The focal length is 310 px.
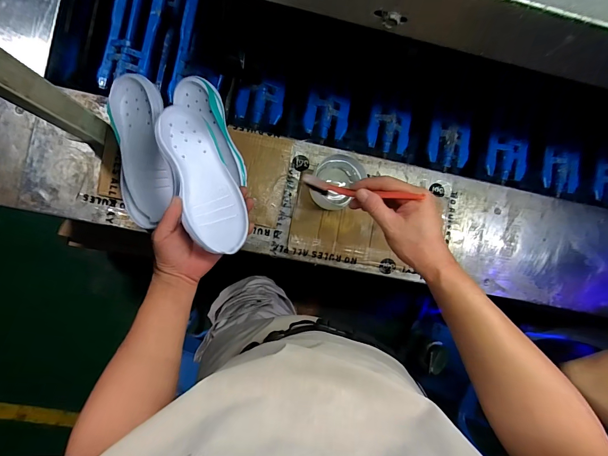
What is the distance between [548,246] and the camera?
671 millimetres

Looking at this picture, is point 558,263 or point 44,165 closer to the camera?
point 44,165

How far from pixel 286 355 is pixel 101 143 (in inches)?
20.42

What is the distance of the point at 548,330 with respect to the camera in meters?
0.836

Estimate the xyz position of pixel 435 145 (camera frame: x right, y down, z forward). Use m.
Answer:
(0.288, -0.181, 0.685)

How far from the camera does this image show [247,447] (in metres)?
0.231

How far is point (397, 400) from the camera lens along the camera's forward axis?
0.909 ft

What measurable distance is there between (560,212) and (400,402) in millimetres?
650

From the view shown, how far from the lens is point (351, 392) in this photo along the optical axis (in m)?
0.285

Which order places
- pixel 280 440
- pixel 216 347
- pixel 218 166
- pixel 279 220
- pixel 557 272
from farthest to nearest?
1. pixel 557 272
2. pixel 279 220
3. pixel 216 347
4. pixel 218 166
5. pixel 280 440

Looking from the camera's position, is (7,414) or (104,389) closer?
(104,389)

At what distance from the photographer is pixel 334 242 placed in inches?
24.19

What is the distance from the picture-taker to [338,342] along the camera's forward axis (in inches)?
14.92

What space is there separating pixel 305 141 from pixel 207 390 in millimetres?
478

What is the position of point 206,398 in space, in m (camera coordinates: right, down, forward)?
(-0.086, 0.151, 0.277)

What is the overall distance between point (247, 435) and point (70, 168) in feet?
1.892

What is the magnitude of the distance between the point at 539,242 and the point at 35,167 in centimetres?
100.5

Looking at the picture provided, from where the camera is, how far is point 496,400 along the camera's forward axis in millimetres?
332

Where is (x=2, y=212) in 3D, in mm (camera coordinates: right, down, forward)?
(-1102, -55, 1148)

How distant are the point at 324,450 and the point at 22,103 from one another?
1.695ft

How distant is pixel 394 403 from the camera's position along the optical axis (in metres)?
0.275

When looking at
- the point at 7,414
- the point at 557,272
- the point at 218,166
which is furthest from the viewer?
the point at 7,414

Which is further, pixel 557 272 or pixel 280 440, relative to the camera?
pixel 557 272
